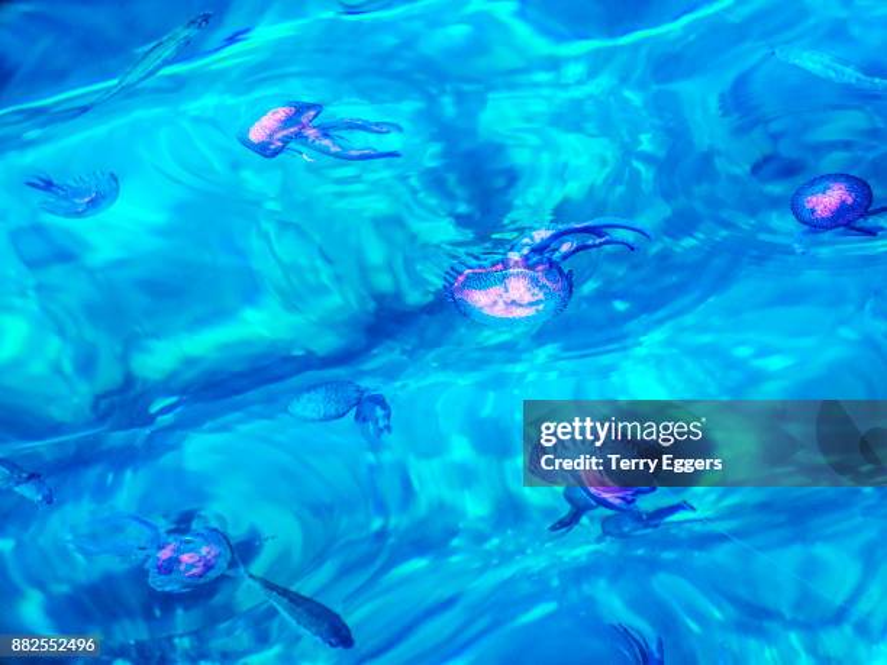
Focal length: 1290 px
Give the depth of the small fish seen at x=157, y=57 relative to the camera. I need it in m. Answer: 0.659 metres.
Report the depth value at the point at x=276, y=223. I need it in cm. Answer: 64.9 centimetres.
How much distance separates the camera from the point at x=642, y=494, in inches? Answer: 25.0 inches.
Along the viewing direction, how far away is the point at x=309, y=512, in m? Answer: 0.646 metres.
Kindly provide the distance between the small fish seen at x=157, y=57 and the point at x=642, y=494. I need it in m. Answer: 0.329 metres.
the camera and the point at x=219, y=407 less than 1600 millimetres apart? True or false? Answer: True.
